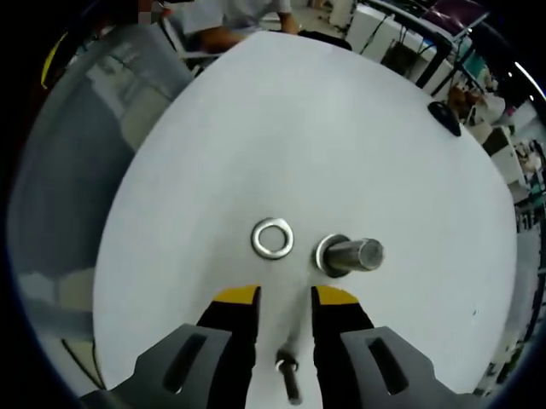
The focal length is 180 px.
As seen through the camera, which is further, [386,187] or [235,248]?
[386,187]

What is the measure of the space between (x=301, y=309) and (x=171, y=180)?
169 millimetres

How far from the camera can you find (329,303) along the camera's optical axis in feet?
0.268

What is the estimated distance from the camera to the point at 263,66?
21.4 cm

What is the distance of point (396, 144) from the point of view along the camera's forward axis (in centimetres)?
18.9

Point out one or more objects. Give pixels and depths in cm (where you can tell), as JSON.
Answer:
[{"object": "small bolt", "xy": [289, 378]}, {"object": "washer", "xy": [271, 238], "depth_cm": 14.7}]

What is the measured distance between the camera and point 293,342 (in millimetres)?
123

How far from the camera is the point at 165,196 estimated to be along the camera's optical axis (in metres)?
0.150

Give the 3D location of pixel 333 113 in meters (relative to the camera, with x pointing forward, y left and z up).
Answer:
(0.192, -0.066, 0.114)

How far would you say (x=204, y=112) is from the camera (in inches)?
7.10

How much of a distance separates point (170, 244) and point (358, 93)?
30.6 centimetres

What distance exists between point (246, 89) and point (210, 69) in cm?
9.8

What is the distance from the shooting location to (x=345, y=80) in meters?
0.219

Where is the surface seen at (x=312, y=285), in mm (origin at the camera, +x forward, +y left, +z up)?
(139, -27, -64)

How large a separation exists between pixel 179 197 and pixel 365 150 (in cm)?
20.0

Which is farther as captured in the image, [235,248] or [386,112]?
[386,112]

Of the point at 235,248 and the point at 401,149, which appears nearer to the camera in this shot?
the point at 235,248

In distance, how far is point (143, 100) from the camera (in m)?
0.181
